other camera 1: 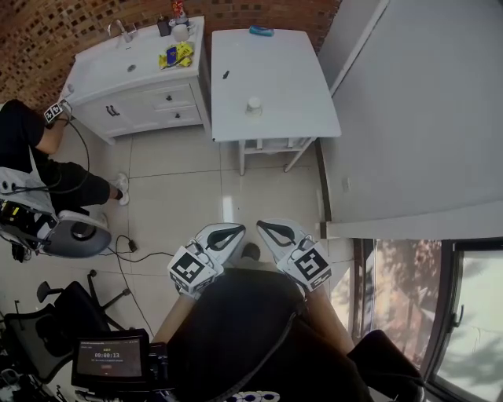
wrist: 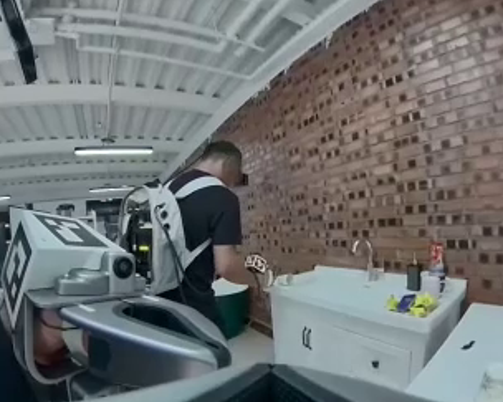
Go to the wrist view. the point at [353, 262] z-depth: 1.45 meters
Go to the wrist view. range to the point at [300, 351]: 1.20 meters
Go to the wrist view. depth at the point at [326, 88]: 1.65 meters
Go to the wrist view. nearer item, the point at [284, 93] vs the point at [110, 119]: the point at [284, 93]
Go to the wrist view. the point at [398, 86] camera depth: 1.20 meters
